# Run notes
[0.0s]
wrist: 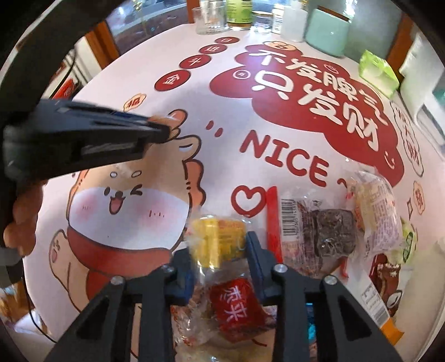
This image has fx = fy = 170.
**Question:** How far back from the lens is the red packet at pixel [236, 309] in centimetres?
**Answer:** Approximately 8cm.

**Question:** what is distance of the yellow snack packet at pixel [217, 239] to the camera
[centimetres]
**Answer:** 9cm or so.

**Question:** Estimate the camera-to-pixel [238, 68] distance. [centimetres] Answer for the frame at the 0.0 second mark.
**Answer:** Somewhere near 22cm.

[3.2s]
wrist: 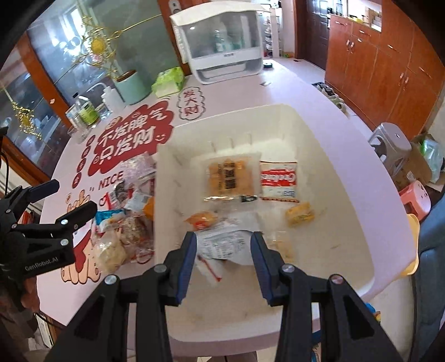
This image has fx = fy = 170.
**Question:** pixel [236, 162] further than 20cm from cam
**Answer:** yes

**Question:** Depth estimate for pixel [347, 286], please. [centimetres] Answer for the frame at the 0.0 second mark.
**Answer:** The camera is 11cm from pixel [347, 286].

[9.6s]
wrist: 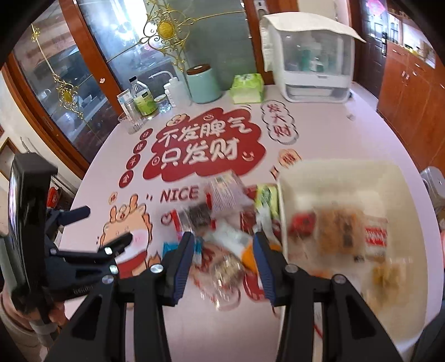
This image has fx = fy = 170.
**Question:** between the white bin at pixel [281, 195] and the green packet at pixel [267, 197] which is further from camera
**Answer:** My answer is the green packet.

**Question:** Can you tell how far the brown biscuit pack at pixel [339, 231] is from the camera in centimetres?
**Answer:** The camera is 20cm from the brown biscuit pack at pixel [339, 231].

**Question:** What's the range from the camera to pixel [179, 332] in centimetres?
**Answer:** Somewhere near 20cm.

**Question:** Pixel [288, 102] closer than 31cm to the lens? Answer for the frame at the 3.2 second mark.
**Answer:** no

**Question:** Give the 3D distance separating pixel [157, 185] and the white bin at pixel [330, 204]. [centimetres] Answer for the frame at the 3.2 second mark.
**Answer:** Looks like 25cm.

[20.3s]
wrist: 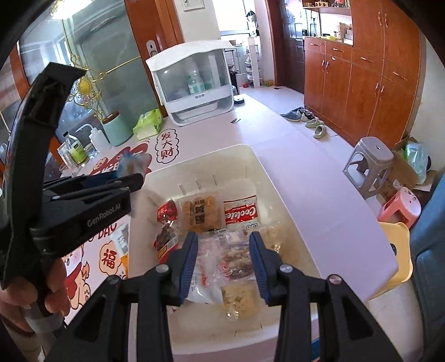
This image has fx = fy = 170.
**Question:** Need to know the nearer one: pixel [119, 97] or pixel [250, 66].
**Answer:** Pixel [119, 97], it seems.

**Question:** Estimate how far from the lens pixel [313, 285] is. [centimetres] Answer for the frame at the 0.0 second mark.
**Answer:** Its depth is about 6cm.

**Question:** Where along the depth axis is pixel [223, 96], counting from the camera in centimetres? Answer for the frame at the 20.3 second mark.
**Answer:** 54cm, roughly.

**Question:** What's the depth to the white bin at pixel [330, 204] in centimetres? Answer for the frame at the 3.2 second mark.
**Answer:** Maybe 21cm.

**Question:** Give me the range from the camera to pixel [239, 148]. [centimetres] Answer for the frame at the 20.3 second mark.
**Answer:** Its depth is about 33cm.

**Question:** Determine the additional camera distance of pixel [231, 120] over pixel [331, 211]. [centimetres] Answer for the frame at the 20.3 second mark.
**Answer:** 27cm.

